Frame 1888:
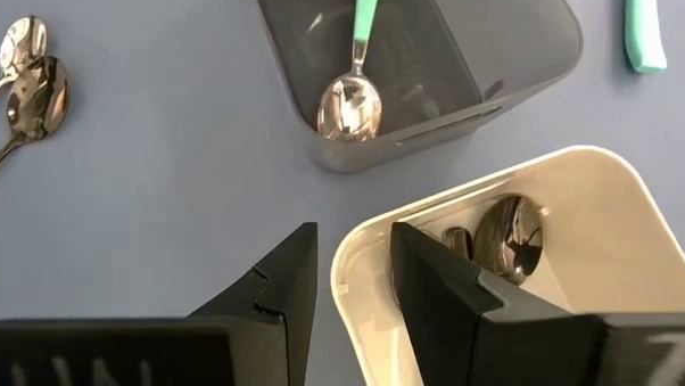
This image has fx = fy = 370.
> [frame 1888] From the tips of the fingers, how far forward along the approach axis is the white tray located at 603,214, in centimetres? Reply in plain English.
Estimated 6.5cm.
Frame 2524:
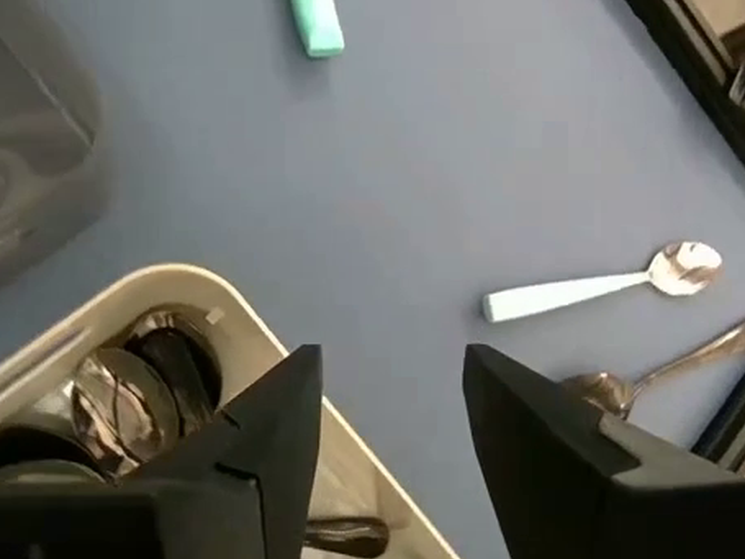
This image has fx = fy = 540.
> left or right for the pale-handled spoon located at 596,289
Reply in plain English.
For the pale-handled spoon located at 596,289, it's right.
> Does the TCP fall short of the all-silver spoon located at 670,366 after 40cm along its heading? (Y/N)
N
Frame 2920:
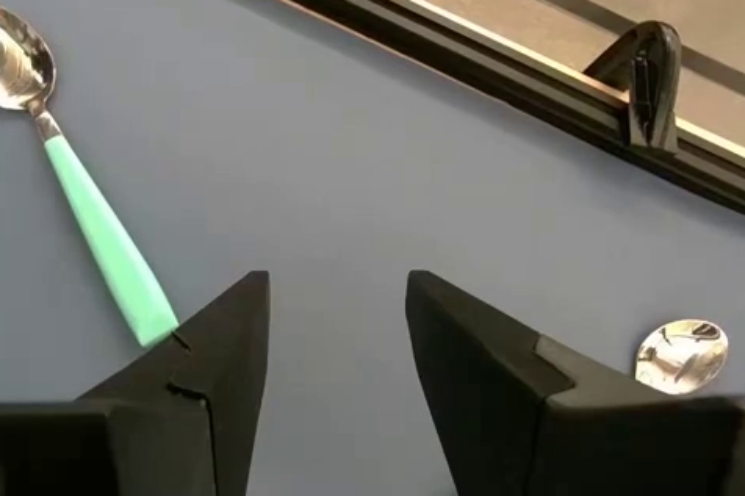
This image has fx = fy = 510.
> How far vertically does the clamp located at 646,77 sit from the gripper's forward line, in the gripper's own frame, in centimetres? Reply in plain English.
I'd say 3.0cm up.
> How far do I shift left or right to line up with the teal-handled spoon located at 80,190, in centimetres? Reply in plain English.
Best guess: 11.4cm left.
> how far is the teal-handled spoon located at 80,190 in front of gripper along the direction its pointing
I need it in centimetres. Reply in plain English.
The teal-handled spoon located at 80,190 is 12.8cm ahead.
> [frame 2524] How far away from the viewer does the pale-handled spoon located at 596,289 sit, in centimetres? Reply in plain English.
About 28.9cm from the camera.
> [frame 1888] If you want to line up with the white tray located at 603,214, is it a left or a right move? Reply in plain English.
Easy: right.
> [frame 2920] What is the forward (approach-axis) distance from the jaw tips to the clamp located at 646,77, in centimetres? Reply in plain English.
Roughly 17.2cm ahead of the tips.
